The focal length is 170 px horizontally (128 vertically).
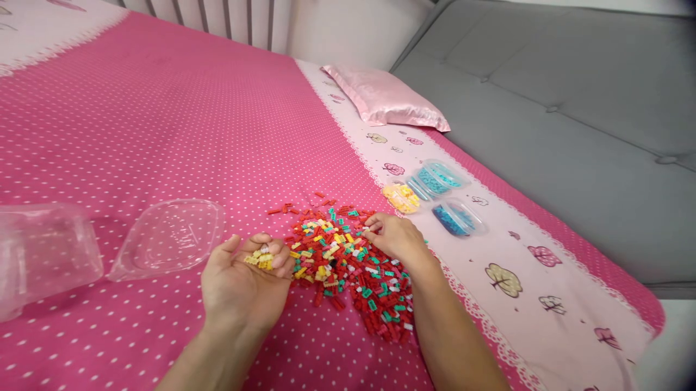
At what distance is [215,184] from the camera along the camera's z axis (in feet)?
0.935

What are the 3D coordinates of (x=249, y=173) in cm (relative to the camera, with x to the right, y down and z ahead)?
(-17.2, -6.1, 32.6)

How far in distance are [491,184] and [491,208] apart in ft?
0.617

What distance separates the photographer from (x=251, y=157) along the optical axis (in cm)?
35.6

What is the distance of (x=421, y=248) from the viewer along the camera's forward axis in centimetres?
22.4

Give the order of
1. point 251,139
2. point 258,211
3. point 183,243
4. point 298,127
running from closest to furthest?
point 183,243, point 258,211, point 251,139, point 298,127

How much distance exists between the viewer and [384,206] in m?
0.387

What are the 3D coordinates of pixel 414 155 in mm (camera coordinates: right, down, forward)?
(277, -208, 634)

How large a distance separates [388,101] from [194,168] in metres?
0.767

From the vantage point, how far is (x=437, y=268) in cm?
21.0

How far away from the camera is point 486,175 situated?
69.6cm

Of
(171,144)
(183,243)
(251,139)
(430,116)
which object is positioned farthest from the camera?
(430,116)

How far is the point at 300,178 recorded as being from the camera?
14.26 inches

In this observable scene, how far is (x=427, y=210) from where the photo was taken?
43.7cm

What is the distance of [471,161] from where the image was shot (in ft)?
2.464

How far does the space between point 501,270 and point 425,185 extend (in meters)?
0.288

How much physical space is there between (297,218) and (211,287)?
162 millimetres

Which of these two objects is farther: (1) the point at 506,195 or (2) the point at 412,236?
(1) the point at 506,195

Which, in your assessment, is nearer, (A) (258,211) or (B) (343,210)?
(A) (258,211)

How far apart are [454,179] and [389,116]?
1.727 feet

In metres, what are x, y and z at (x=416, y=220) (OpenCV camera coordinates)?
(0.190, 0.074, 0.420)

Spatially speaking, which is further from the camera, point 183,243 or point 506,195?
point 506,195

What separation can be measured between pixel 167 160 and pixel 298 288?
0.347 metres
